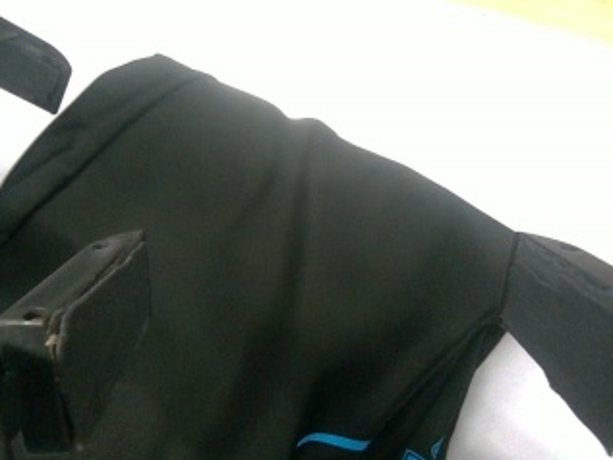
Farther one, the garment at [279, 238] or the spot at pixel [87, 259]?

the garment at [279, 238]

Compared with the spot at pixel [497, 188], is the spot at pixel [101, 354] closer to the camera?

yes

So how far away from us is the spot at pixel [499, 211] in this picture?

170 millimeters

